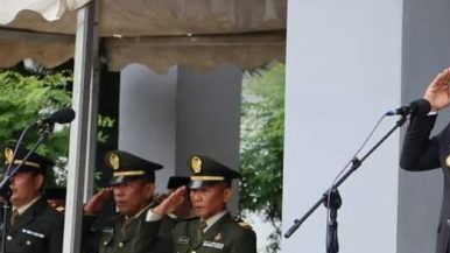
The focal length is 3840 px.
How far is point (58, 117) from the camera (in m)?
17.891
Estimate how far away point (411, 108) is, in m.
15.266
